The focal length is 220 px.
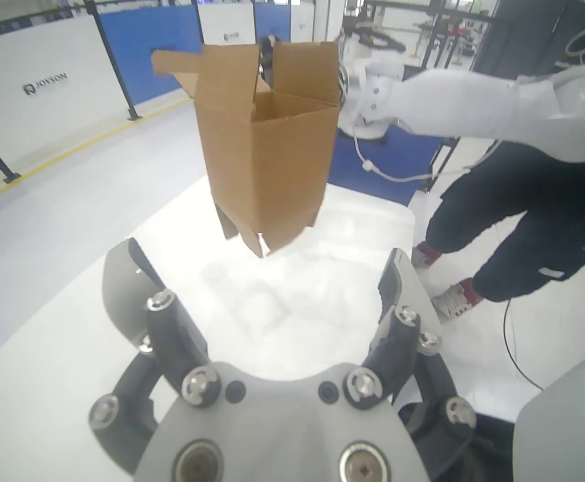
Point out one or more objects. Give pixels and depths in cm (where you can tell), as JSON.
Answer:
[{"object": "white tabletop", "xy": [274, 319], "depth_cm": 37.2}, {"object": "carton", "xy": [267, 150]}]

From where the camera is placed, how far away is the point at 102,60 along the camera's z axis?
2.13m

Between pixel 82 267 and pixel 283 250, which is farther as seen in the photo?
pixel 82 267

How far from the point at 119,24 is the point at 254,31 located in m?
2.37

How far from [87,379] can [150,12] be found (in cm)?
364.1

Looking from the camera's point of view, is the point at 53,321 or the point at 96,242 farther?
the point at 96,242

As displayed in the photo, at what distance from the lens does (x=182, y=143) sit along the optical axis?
2233mm

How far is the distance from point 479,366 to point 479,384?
0.41 meters

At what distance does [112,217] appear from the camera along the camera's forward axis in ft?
5.02

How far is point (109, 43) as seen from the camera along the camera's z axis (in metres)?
2.09

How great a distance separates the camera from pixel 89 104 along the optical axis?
2.23 m

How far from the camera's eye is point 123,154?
2.11 m

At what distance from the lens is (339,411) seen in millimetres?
54

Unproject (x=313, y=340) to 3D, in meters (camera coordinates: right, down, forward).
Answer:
(0.048, 0.159, 0.349)

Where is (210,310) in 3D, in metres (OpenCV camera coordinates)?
(-0.129, 0.120, 0.380)

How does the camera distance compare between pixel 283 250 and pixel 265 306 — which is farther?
pixel 283 250

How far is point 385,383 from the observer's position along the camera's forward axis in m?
0.06

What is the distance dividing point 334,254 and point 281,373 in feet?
0.82
